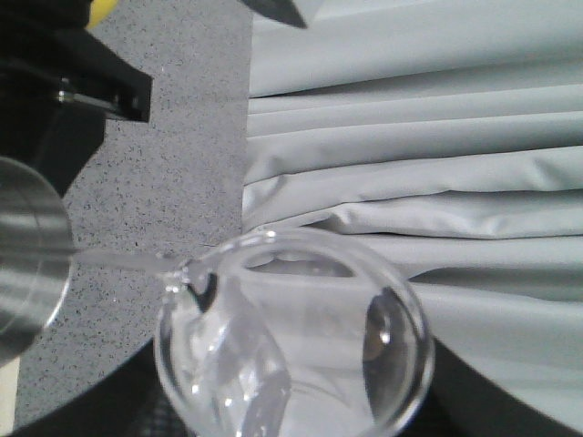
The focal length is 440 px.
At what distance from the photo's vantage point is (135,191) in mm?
372

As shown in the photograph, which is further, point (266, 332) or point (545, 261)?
point (545, 261)

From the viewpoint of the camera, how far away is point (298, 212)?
0.548 metres

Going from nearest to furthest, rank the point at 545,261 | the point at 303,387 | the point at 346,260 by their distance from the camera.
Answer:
1. the point at 303,387
2. the point at 346,260
3. the point at 545,261

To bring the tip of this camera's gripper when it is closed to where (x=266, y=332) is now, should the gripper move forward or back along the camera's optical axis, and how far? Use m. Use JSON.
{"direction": "back", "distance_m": 0.023}

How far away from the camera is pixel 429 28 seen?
538 mm

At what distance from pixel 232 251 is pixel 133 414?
0.067 meters

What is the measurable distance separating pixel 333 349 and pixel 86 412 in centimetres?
4.9

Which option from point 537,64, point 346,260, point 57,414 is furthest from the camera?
point 537,64

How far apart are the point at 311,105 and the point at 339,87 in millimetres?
45

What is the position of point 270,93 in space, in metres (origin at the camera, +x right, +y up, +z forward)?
(-0.034, 0.157, 0.607)

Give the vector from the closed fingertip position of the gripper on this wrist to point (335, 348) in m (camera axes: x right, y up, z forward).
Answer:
(0.008, 0.002, -0.022)

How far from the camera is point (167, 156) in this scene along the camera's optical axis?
1.366 ft

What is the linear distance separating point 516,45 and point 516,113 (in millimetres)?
86

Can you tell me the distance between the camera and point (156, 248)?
0.402 meters

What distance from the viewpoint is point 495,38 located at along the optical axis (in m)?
0.519

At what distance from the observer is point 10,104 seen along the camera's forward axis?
0.116 m

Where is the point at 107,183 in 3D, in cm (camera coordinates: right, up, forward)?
(-14.3, 1.9, 34.1)

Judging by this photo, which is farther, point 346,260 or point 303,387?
point 346,260

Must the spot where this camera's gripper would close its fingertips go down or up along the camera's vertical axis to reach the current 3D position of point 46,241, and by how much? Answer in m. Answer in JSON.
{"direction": "up", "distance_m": 0.023}

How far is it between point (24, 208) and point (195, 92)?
1.228 feet

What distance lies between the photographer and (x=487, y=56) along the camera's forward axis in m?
0.529

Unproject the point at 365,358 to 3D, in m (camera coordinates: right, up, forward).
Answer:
(0.019, -0.039, 0.117)

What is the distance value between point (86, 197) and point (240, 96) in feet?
0.993

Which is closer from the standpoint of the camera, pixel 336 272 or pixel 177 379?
pixel 177 379

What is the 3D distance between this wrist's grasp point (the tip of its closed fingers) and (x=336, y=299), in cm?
1.7

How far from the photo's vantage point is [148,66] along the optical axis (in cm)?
39.0
